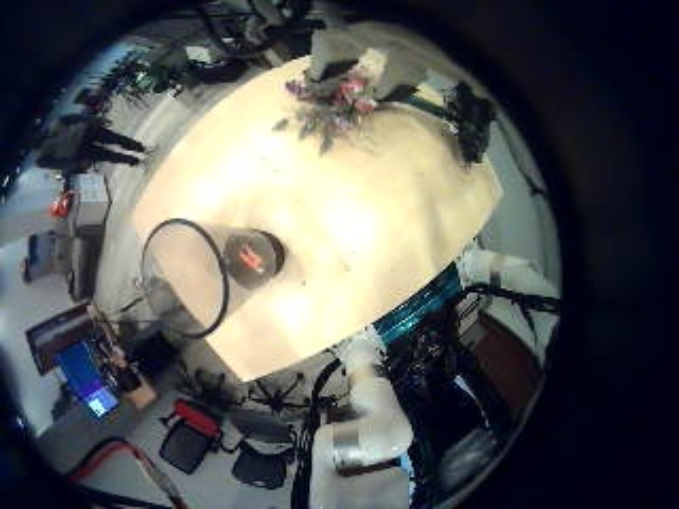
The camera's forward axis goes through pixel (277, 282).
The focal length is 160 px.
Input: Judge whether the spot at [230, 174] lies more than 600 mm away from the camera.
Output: no
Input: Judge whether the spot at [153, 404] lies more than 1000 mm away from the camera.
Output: yes
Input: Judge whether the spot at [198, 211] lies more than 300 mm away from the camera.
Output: yes
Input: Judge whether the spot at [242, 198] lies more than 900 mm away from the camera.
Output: no
